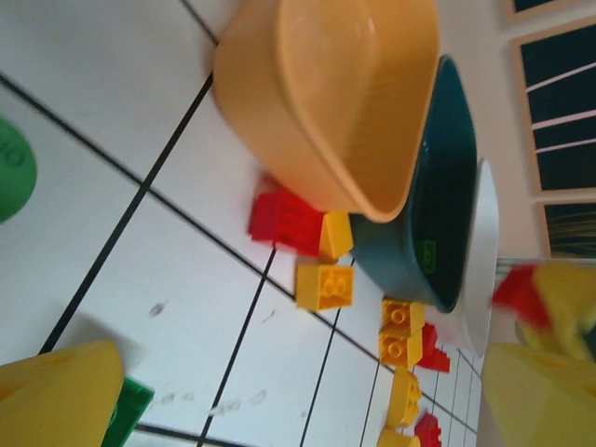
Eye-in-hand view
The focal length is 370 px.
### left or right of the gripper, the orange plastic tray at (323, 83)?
Right for the orange plastic tray at (323, 83).

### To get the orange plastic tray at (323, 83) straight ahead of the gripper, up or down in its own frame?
Go up.

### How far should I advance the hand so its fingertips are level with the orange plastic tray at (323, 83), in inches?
Around 9.9in to go.

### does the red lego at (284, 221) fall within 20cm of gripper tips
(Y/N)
Y

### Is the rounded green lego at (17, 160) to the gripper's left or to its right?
I'd say left.

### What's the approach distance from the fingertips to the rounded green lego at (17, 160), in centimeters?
Close to 4.0cm.

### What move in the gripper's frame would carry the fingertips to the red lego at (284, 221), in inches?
Move the gripper 0.4in to the left, 1.1in down and 5.4in forward.

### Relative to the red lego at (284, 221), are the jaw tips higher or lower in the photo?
In the photo, the jaw tips appear lower than the red lego at (284, 221).

